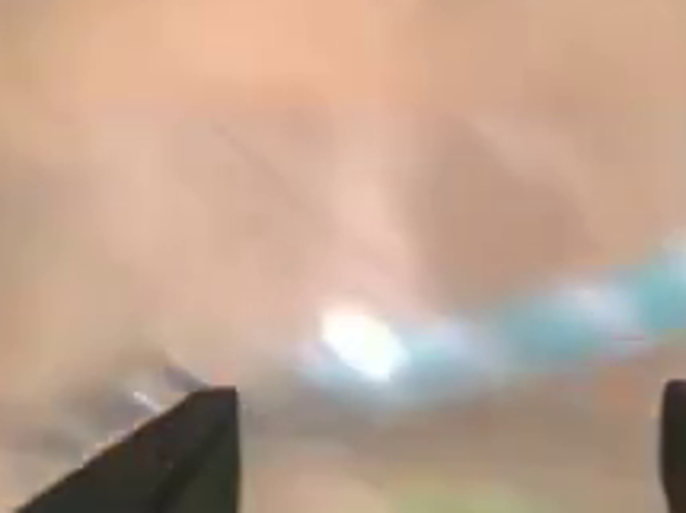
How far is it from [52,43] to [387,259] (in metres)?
0.163

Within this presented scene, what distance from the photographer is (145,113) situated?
1.141ft

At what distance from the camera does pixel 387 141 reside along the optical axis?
0.327 meters

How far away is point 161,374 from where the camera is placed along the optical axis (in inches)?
11.06

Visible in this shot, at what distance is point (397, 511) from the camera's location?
0.249 meters

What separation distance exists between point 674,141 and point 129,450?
25.9 cm

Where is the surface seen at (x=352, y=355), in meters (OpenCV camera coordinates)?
(0.003, 0.026, 0.278)

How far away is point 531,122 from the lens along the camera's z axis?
0.325 meters

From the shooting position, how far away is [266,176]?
323mm

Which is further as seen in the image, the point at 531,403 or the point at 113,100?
the point at 113,100

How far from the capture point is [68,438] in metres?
0.272

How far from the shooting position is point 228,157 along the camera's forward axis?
0.330 meters

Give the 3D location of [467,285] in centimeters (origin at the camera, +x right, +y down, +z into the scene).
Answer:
(3.5, 0.8, 28.8)

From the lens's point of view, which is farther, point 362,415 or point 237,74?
point 237,74

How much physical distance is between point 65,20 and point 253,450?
19.9cm

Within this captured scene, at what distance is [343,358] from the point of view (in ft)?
0.913

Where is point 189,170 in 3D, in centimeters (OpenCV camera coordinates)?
(-4.9, -2.7, 32.8)

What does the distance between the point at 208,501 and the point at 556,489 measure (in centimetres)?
17.3

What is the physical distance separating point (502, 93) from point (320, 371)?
117 millimetres

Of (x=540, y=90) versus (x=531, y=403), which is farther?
(x=540, y=90)

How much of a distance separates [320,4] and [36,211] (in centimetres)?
12.7
